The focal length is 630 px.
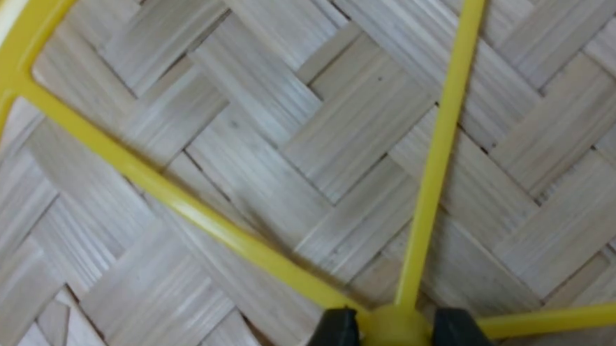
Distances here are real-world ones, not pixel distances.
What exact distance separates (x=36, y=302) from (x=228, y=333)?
0.040 m

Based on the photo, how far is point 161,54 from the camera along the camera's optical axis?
0.138 metres

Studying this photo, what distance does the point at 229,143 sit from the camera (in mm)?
137

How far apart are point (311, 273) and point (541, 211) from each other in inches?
1.94

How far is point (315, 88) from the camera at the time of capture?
0.135m

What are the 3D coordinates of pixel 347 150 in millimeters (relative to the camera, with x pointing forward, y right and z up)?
(134, 8, 5)

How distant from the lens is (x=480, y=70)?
12.9cm

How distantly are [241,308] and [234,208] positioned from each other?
2.2 cm

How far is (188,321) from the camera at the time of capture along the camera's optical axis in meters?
0.138

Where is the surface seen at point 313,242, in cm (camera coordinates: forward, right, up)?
(13.5, 0.1, -1.5)

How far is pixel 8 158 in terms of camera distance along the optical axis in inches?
5.78

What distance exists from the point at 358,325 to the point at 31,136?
0.083 m

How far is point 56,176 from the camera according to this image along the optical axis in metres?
0.141

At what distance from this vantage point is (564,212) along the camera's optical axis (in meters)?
0.123

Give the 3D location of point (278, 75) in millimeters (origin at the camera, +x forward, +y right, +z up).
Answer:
(136, -6, 21)

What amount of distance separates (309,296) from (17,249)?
0.064 metres

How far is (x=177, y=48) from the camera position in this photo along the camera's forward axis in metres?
0.139

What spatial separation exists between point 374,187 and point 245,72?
37 millimetres
